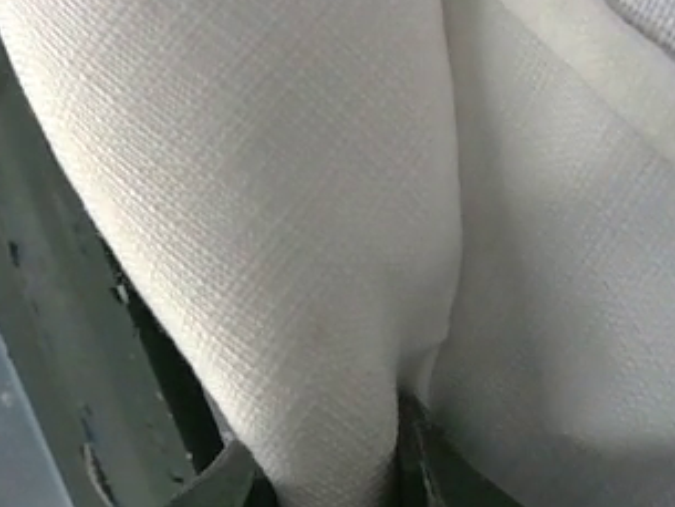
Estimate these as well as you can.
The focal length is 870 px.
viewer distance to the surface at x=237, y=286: 10.9 cm
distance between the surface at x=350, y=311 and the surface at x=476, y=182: 2.9 cm
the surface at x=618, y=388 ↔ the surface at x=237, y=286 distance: 5.3 cm
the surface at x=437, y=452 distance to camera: 11.5 cm
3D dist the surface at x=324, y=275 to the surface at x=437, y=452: 2.9 cm
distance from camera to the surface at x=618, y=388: 11.6 cm
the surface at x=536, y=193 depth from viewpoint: 11.7 cm
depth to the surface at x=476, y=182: 12.5 cm
